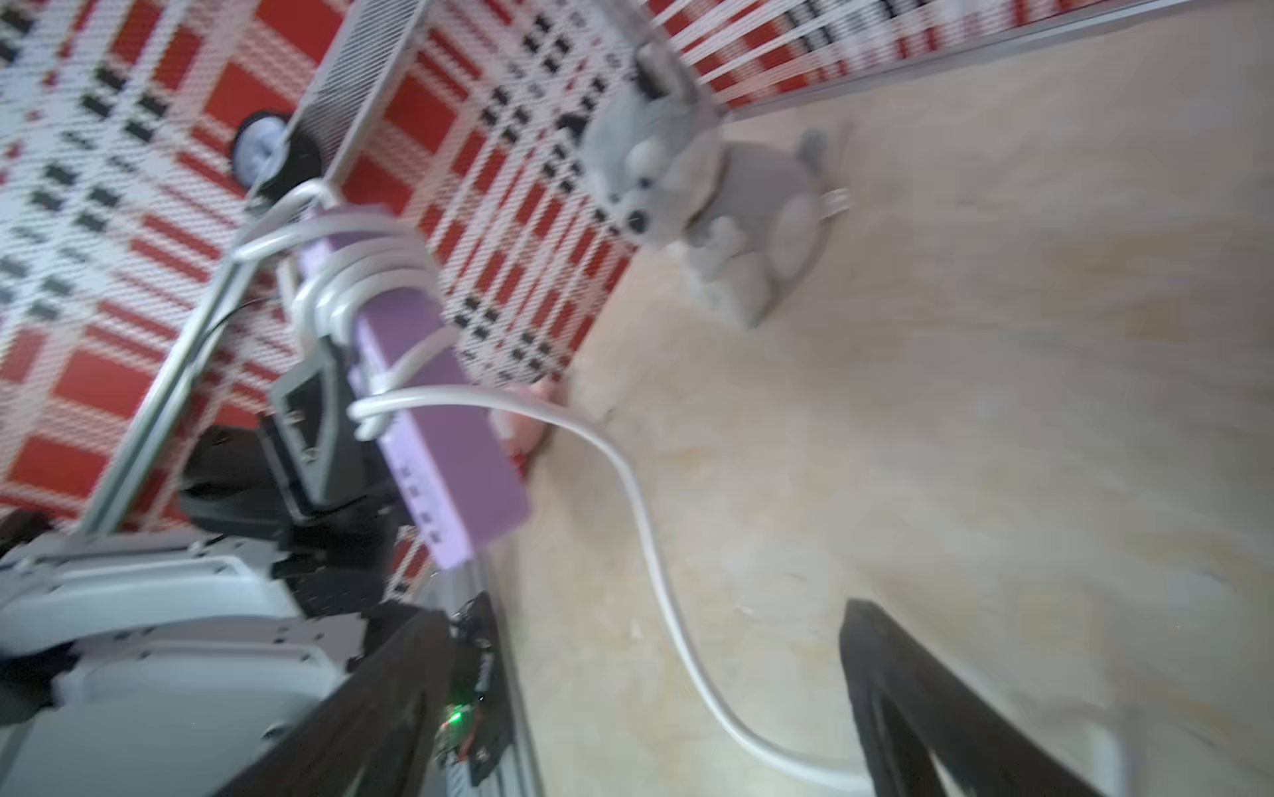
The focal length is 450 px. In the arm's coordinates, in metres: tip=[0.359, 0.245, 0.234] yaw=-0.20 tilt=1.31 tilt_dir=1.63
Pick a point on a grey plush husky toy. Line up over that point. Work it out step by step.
Grey plush husky toy: pixel (697, 194)
Where the gripper would land: (967, 750)
Gap right in the picture ≈ -0.013 m
Gap up in the picture ≈ 0.324 m
Picture right, in the arm's axes = (cos(yaw), sin(yaw)) = (cos(-0.20), sin(-0.20)) = (0.980, -0.199)
Picture up, in the arm's axes = (-sin(yaw), cos(yaw)) = (0.199, 0.980)
Move = gap right × picture right + gap up × picture up = -0.013 × (0.980, -0.199) + 0.324 × (0.199, 0.980) = (0.052, 0.320) m
Target = tip + move = (0.359, 0.245) + (0.052, 0.320) = (0.411, 0.565) m
Length of the move = √(0.052² + 0.320²) = 0.324 m
Lined up already (within 0.02 m)? 0.324 ≥ 0.02, so no
